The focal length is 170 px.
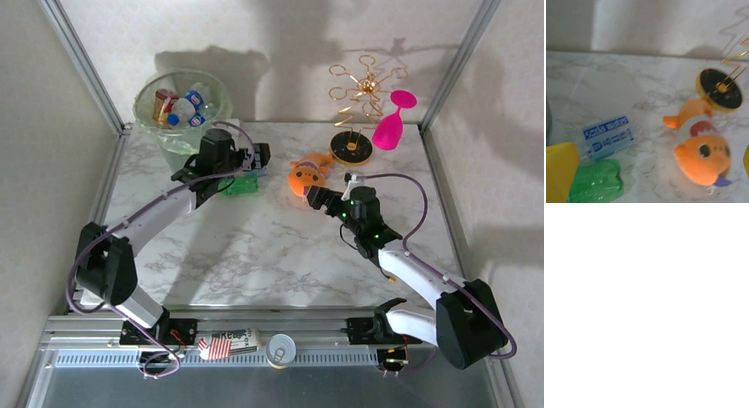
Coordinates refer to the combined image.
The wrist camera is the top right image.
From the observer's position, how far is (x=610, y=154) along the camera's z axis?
0.976ft

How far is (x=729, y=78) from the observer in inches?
20.38

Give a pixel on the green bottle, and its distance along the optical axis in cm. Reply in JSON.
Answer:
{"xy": [597, 184], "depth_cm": 23.5}

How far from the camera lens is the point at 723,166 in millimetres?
271

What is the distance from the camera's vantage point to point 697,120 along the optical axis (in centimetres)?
32.0

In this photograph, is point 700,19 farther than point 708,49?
No

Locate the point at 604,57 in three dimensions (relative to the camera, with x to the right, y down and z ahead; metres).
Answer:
(-0.113, -0.117, 0.445)

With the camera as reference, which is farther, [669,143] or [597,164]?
[669,143]

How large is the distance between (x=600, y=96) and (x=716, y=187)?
318 millimetres

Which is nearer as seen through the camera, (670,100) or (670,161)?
(670,161)

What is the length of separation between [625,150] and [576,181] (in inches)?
4.45

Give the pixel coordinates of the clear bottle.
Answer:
[607, 135]

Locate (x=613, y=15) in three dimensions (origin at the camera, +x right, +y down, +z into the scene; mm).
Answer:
(-75, -193, 374)

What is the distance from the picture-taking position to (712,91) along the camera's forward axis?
463mm

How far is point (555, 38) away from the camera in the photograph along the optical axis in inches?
15.48

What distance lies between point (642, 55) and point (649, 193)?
356mm

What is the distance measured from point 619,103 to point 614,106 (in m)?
0.015

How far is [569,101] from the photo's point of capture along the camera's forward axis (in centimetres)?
35.3

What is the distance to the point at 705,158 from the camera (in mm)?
268
